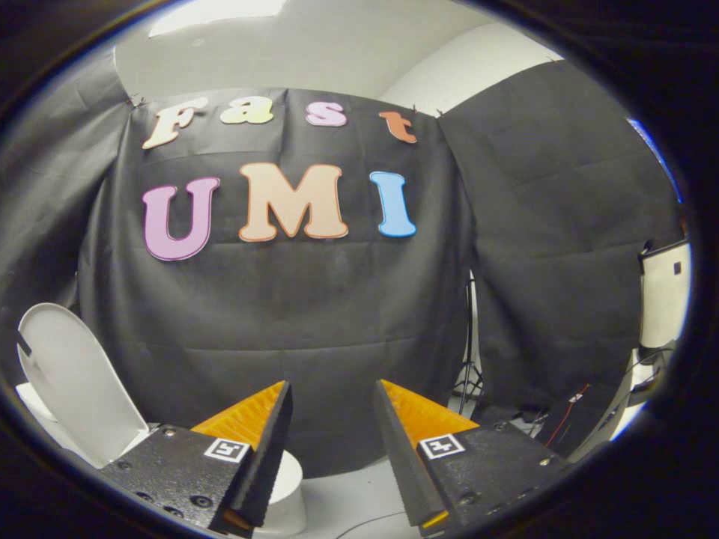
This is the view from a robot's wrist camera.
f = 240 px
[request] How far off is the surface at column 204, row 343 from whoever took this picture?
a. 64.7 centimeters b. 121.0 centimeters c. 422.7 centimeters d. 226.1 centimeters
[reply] a.
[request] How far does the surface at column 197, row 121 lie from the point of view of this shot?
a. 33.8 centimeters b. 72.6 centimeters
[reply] b.
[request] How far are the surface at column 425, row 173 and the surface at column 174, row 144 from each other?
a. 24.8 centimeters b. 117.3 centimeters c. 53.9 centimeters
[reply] b.
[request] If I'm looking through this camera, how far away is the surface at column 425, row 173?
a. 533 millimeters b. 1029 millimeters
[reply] b.
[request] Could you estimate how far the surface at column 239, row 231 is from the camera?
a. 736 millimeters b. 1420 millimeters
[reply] a.
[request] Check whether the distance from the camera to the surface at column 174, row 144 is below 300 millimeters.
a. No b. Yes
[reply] a.
